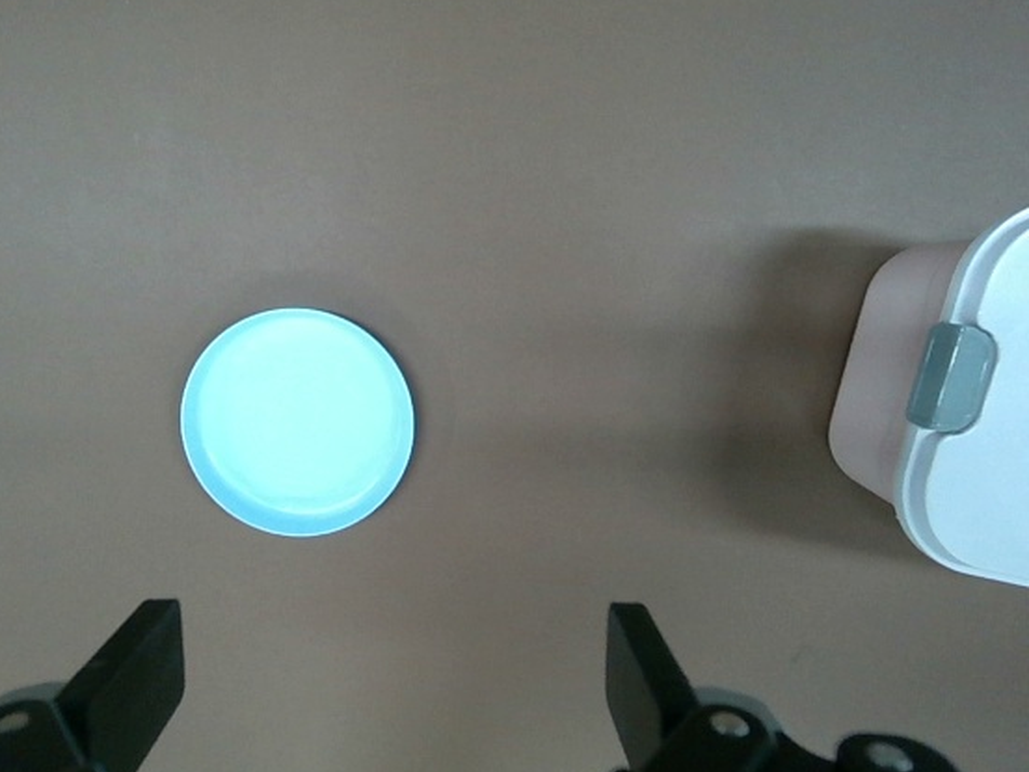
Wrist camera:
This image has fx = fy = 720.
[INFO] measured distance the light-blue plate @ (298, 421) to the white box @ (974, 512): 47.3 centimeters
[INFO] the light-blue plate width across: 18.9 centimeters
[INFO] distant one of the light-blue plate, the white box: The light-blue plate
